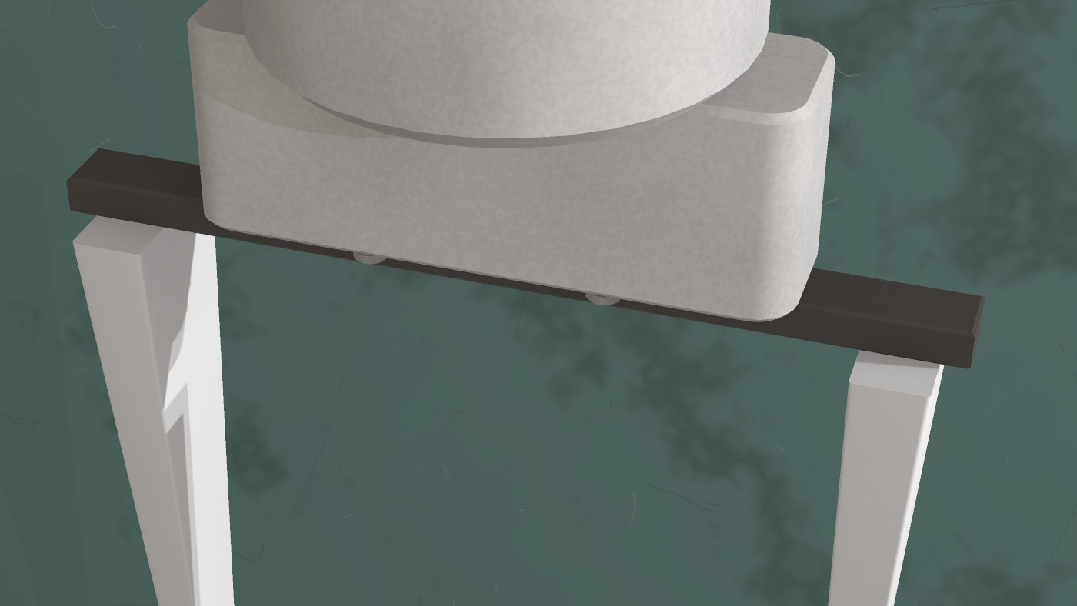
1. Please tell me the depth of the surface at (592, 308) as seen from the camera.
0.764 meters.
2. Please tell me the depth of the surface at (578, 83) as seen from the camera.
0.255 meters.
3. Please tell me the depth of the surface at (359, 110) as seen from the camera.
0.261 meters.
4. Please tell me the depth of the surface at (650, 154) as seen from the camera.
0.277 meters.
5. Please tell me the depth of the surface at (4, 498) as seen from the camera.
0.857 meters.
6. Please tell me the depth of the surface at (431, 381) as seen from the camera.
0.790 meters.
